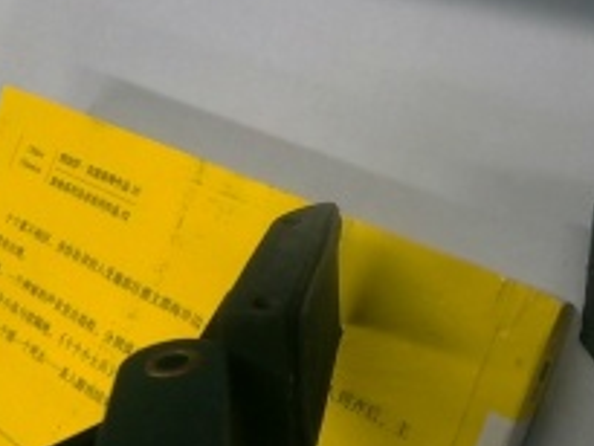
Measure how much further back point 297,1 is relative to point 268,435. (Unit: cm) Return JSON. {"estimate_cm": 8.3}
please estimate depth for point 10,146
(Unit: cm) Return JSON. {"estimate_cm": 16.5}
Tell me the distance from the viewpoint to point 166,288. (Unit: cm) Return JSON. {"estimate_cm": 11.9}
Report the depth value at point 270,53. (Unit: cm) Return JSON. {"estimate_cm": 15.8}
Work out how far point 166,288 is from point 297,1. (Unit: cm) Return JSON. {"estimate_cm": 8.0}
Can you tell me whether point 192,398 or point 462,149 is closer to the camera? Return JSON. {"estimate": "point 192,398"}
